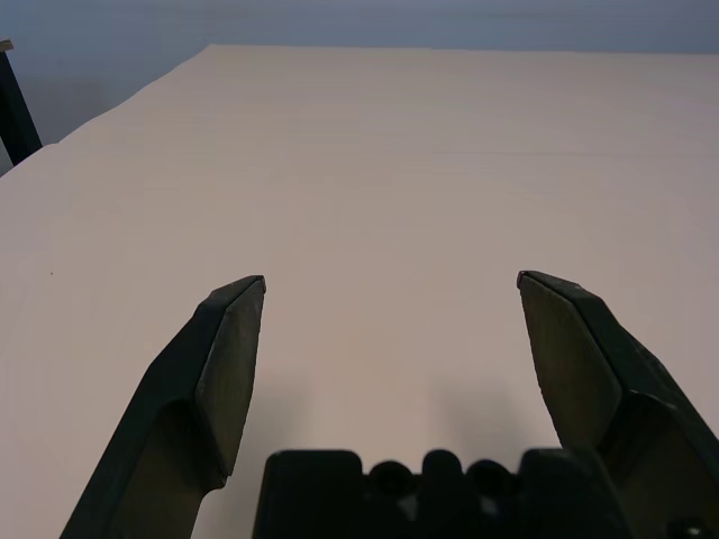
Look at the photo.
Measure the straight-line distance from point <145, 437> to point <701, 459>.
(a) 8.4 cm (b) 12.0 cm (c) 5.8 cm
a
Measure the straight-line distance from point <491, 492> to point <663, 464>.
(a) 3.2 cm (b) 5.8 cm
a
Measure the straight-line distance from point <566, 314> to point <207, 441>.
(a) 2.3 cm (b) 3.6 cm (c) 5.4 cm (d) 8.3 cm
d
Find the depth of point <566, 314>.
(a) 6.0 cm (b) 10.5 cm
b
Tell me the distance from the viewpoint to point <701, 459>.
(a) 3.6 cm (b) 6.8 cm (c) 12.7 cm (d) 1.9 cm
b
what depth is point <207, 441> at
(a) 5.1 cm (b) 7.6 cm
b
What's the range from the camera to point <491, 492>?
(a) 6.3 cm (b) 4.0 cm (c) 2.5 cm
a
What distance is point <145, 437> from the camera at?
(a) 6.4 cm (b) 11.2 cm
a
